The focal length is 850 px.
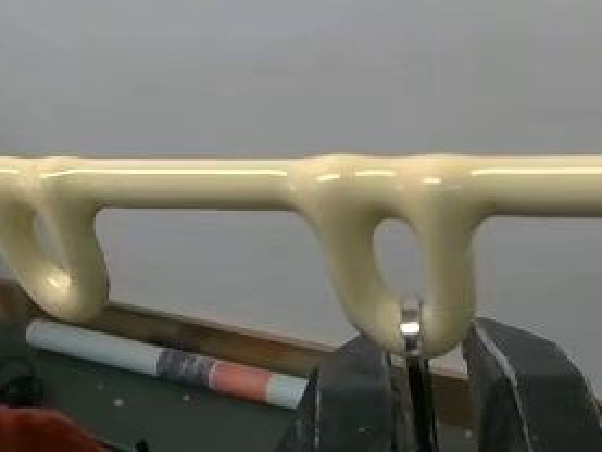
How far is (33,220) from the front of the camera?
0.101 metres

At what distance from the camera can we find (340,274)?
8.9cm

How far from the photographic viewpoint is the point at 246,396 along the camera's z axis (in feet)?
3.775

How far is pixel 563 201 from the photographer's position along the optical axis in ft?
0.250

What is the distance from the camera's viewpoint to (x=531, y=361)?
0.271ft

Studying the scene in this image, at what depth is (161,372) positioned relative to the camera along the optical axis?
3.948 feet

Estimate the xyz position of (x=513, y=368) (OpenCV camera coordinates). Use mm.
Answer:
(21, 14, 82)

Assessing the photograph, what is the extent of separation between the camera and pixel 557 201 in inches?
3.01

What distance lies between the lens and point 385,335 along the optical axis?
88 mm

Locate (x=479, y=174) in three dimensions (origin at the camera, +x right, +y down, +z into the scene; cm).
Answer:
(1.7, -0.5, 8.0)

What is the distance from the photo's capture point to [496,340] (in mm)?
88
